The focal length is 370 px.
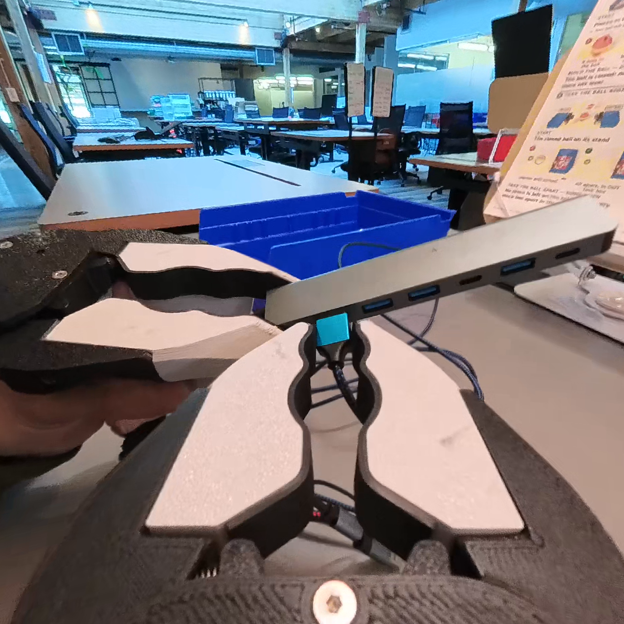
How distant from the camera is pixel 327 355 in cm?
13.9

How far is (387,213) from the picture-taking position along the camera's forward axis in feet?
1.990

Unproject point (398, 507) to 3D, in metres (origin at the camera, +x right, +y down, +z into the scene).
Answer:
(0.016, 0.036, 0.063)

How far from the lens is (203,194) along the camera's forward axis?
3.153 ft

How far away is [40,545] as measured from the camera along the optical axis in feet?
0.693

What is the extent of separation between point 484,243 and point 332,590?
0.427ft

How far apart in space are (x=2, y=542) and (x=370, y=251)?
0.399 m

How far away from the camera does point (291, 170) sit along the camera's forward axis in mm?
1388

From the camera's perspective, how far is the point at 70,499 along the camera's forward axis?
0.240 metres

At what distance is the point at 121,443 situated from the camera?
0.928 ft

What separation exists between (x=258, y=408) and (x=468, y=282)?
0.095 meters

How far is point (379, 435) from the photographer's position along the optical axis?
7.8 centimetres

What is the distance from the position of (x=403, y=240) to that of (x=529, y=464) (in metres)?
0.424

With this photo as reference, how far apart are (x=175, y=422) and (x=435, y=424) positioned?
2.35 inches

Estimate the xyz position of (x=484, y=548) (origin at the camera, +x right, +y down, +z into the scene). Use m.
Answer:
(0.029, 0.039, 0.055)

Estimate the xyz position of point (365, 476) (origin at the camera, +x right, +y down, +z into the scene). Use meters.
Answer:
(0.011, 0.033, 0.069)

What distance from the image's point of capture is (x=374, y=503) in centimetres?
6.7
